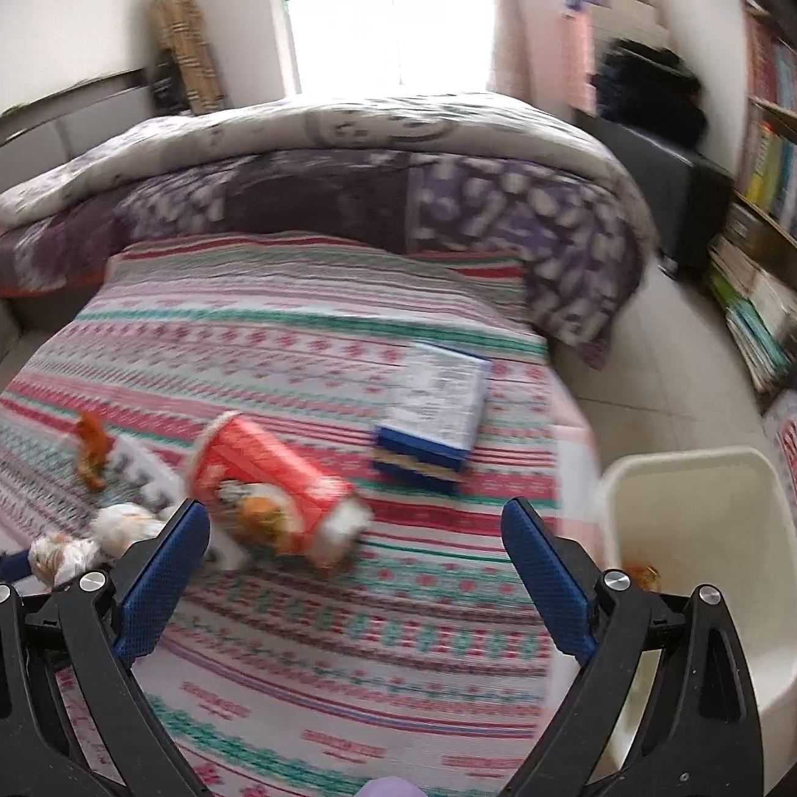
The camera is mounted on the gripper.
the blue-and-white box width estimate: 6 cm
depth at the blue-and-white box: 22 cm
